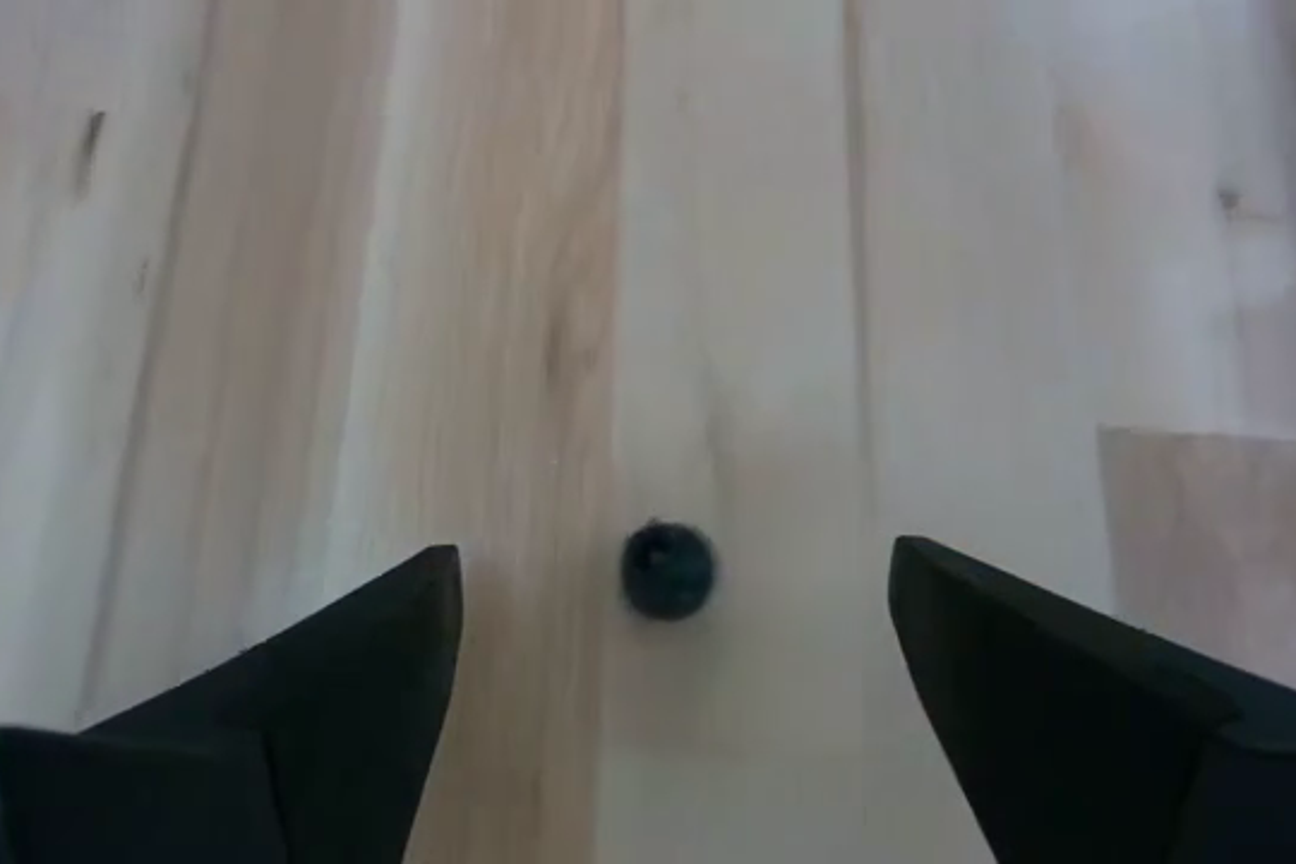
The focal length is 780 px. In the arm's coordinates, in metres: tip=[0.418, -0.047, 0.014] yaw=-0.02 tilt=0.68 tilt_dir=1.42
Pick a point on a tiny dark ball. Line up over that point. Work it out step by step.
Tiny dark ball: pixel (666, 570)
Spot straight below the gripper: (657, 588)
Offset right in the image ~ 0.001 m
Offset up in the image ~ 0.003 m
Image right, in the arm's axes = (cos(yaw), sin(yaw)) = (cos(-0.02), sin(-0.02)) = (1.000, -0.020)
Image up, in the arm's axes = (-sin(yaw), cos(yaw)) = (0.020, 1.000)
Move = offset right * image right + offset up * image up = 0.001 * (1.000, -0.020) + 0.003 * (0.020, 1.000) = (0.001, 0.003) m
Target = tip + move = (0.418, -0.047) + (0.001, 0.003) = (0.419, -0.044) m
Length of the move = sqrt(0.001**2 + 0.003**2) = 0.003 m
Lined up to begin with (within 0.02 m)? 0.003 < 0.02, so yes
